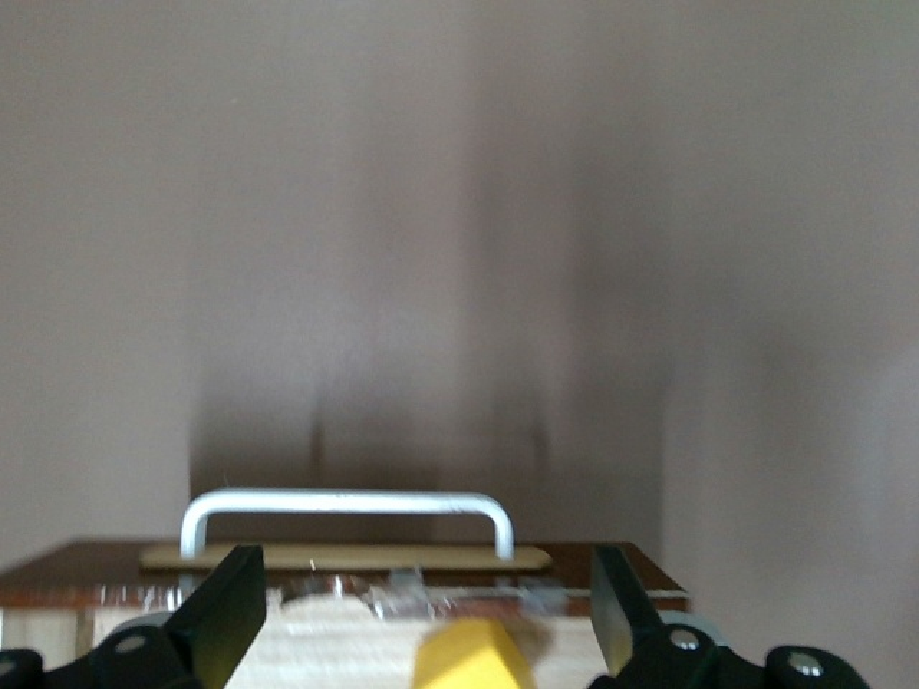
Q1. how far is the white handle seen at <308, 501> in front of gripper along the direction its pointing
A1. 142 mm

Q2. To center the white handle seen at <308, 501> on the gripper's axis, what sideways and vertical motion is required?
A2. left 77 mm, down 34 mm

